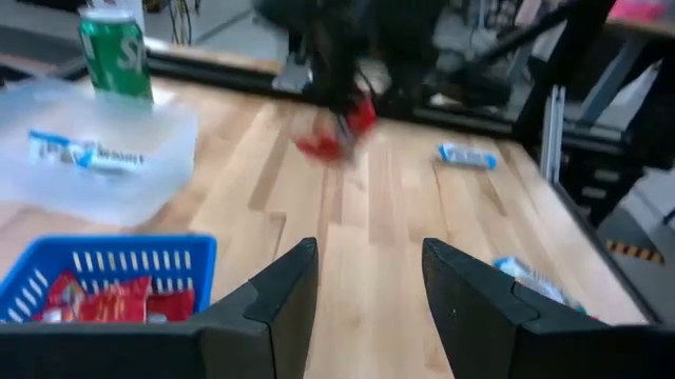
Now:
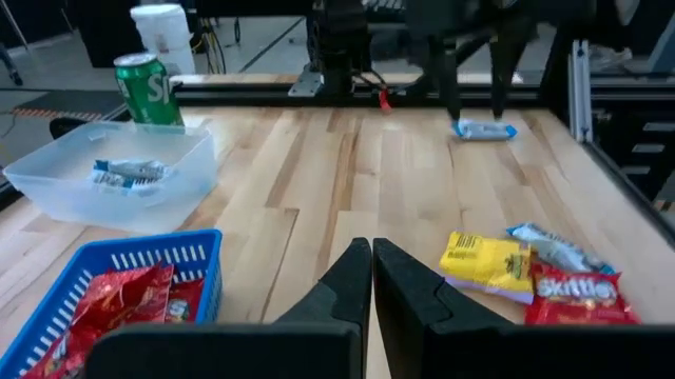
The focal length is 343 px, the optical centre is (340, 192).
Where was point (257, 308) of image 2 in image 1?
hidden
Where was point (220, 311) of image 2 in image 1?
hidden
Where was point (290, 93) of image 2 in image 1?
[275, 85]
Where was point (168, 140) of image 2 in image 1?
[140, 118]
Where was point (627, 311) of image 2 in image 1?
hidden
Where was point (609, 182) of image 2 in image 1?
[574, 224]
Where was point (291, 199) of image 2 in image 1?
[277, 204]
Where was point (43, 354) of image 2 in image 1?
out of view
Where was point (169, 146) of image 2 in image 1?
[142, 126]
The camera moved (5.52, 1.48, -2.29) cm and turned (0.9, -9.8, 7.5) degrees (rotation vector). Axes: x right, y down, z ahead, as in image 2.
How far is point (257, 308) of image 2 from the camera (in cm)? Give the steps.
Same point in image 1: hidden, so can't triangulate
Depth ~ 28.3 cm
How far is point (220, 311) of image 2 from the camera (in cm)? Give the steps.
Same point in image 1: hidden, so can't triangulate
Depth ~ 28.2 cm
